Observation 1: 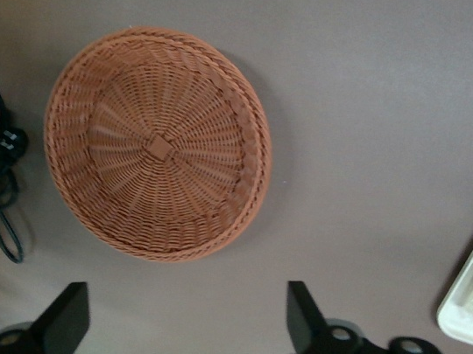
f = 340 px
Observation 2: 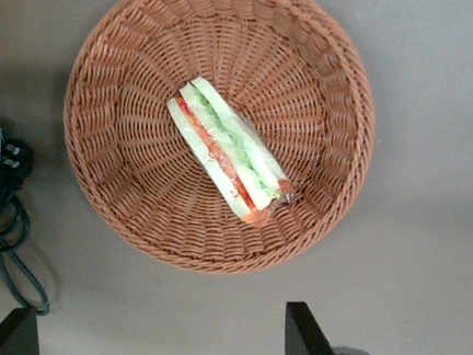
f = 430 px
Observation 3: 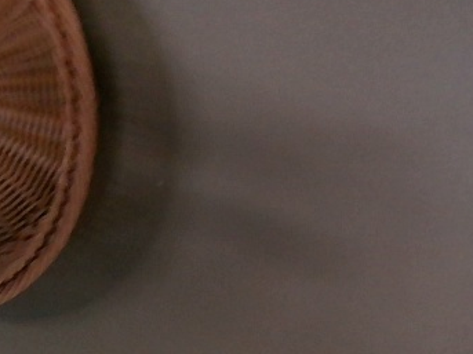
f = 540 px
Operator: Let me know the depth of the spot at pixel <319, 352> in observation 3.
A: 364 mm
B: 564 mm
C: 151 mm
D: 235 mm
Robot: A
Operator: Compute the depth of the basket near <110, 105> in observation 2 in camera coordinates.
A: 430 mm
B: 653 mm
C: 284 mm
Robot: A
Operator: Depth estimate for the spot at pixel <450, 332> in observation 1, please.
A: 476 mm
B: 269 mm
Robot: A
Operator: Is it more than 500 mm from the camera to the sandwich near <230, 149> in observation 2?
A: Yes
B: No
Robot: B
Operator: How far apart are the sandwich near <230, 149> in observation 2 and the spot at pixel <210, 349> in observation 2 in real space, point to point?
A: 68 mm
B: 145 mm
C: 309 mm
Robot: C
